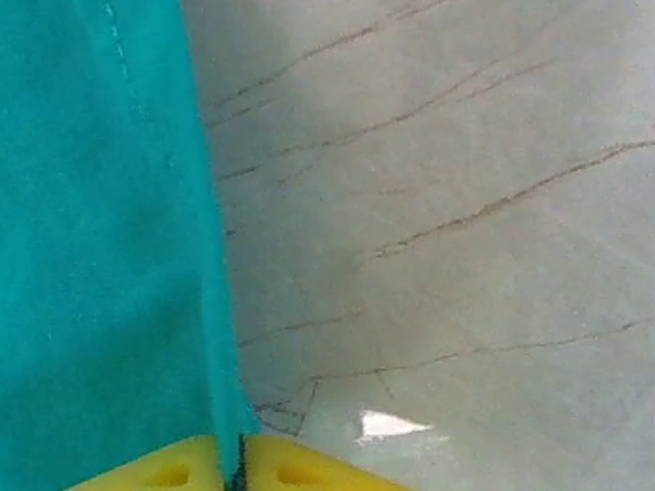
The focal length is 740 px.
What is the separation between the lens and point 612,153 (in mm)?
89

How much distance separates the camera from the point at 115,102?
0.095m

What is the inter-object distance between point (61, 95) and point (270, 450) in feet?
0.176

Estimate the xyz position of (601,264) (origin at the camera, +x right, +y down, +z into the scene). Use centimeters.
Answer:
(3.2, 0.2, 9.3)

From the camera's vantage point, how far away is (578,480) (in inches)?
4.09

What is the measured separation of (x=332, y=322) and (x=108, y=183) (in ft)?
0.119

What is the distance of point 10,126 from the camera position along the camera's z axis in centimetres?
9.9

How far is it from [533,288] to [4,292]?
0.246 ft

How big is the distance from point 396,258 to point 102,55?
0.153 feet

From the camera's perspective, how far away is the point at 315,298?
0.102 meters

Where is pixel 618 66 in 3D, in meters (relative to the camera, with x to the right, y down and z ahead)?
(0.032, -0.020, 0.086)

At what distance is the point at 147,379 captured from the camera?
0.108 m

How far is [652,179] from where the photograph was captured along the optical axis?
8.9cm

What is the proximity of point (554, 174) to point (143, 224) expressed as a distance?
0.174 ft

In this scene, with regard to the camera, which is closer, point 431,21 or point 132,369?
point 431,21

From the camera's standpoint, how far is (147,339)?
106 millimetres

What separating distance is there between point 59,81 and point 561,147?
6.4cm

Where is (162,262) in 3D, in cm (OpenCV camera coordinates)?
(-2.3, 0.2, 10.2)

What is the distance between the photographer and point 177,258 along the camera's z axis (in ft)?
0.333
